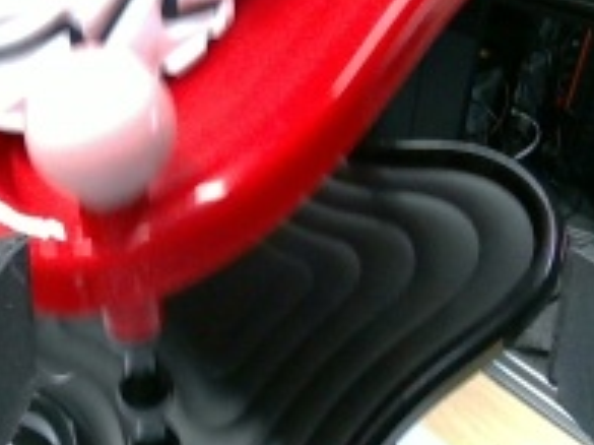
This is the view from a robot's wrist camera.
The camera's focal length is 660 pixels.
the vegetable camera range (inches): Not in this picture
the knob range from camera (inches): 5.0
pixel (x=525, y=257) z distance from camera (inches): 11.5
